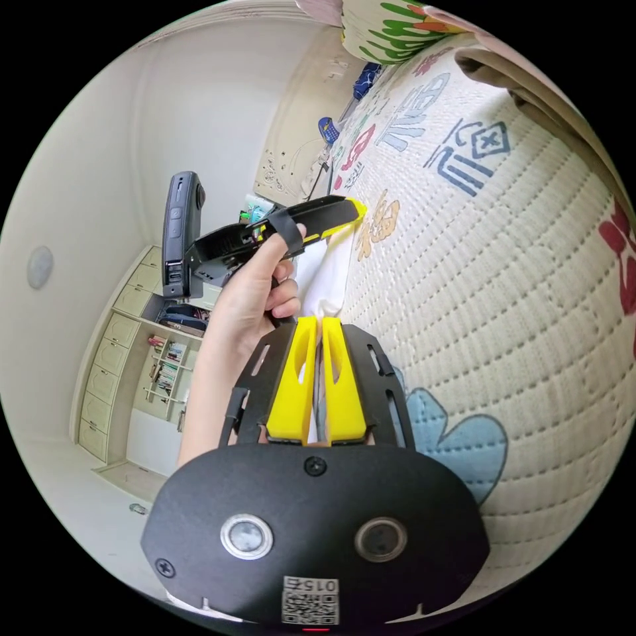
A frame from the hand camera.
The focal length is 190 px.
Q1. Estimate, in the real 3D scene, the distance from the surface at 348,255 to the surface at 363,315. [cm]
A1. 17.5 cm

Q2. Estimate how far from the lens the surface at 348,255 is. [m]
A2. 0.383 m

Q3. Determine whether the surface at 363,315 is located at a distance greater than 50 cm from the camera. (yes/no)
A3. no

